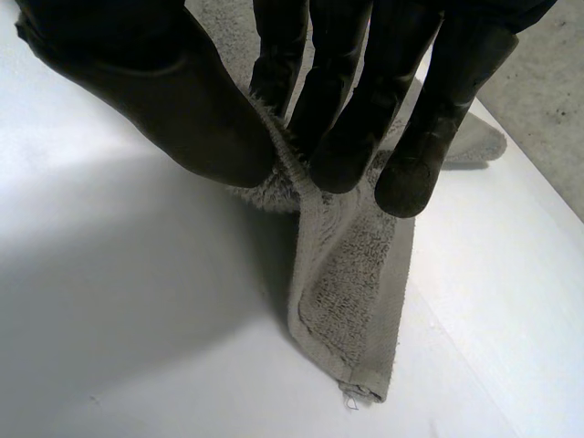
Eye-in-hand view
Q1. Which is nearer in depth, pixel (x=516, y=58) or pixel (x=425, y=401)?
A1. pixel (x=425, y=401)

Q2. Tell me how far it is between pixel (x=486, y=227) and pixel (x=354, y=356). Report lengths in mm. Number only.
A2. 224

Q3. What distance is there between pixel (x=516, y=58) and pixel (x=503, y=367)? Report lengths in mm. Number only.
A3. 579

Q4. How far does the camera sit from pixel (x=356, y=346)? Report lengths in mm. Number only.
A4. 158

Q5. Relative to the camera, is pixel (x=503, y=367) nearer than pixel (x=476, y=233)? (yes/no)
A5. yes

